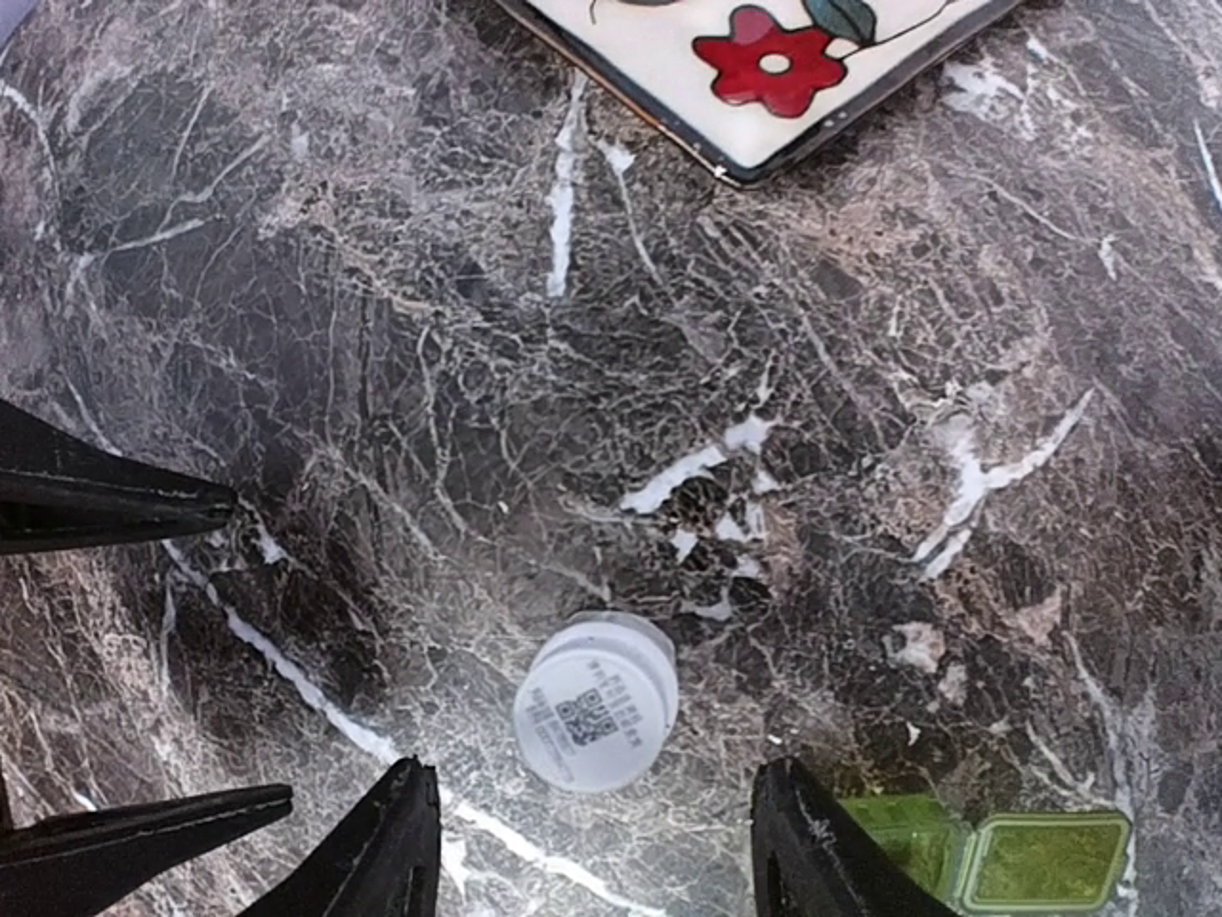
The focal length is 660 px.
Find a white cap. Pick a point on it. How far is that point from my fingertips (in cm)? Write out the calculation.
Where the fingertips would meet: pixel (595, 792), depth ≈ 9.4 cm
White cap: pixel (596, 707), depth ≈ 10.0 cm
Forward = object depth - fingertip depth = 10.0 - 9.4 = 0.6 cm
Right of the fingertips ≈ 0.0 cm
Down from the fingertips ≈ -1.2 cm
Straight-line distance = √(forward² + right² + down²) = √(0.6² + 0.0² + (-1.2)²) = 1.3 cm
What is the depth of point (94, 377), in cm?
17.5
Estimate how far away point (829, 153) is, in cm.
15.2
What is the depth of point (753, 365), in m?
0.151
